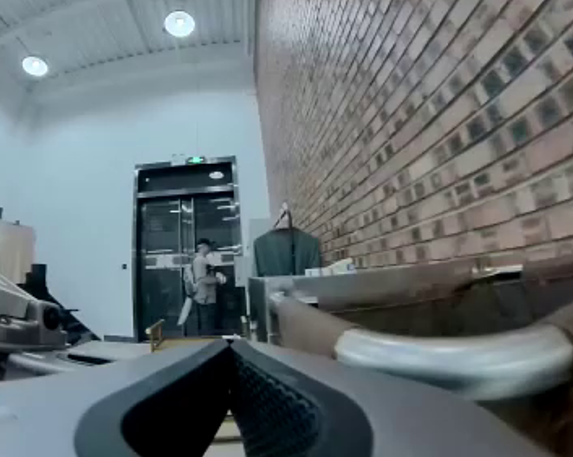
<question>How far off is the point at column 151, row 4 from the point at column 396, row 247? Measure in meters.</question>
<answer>5.315 meters</answer>
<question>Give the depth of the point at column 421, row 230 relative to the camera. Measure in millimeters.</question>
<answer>737 millimeters</answer>
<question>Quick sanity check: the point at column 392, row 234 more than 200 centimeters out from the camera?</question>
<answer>Nope</answer>
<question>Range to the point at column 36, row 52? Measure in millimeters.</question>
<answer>2745 millimeters</answer>
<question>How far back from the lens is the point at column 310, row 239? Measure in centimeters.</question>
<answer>172.9 centimeters</answer>
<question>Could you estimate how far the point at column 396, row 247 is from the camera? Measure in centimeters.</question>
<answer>86.7 centimeters</answer>
